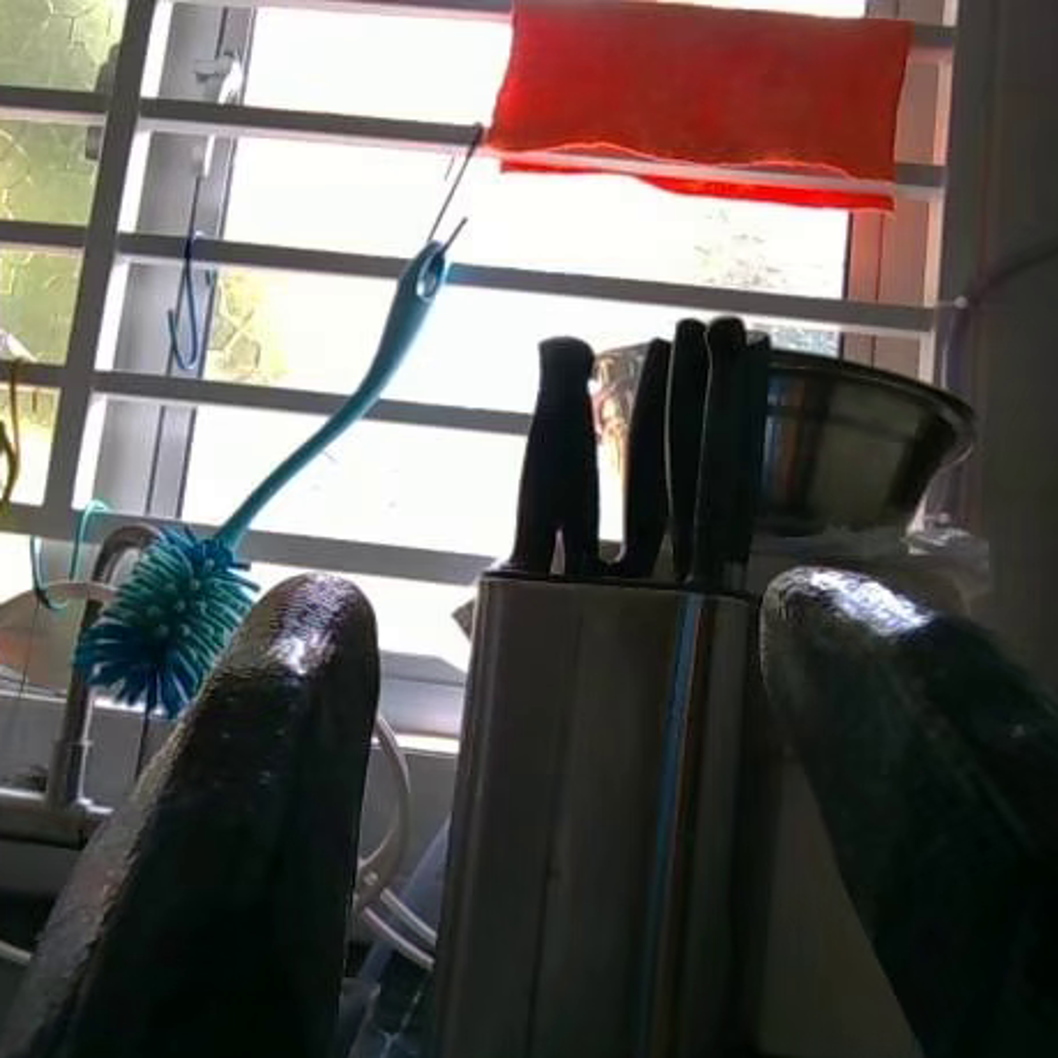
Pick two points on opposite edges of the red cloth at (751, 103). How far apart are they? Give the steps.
Actual span ~ 28.8 cm
Opposite edges: (503, 81), (898, 117)
Span in pixels = sqrt((898 - 503)**2 + (117 - 81)**2) = 397 px
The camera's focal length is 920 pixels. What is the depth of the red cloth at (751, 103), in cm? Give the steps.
Depth = focal length * actual span / span in pixels = 920 * 28.8 / 397 = 66.7 cm
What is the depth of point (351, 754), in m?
0.08
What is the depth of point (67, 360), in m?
0.66
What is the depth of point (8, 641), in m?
0.61
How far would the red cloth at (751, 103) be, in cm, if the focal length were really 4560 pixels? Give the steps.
Depth = focal length * actual span / span in pixels = 4560 * 28.8 / 397 = 330.8 cm
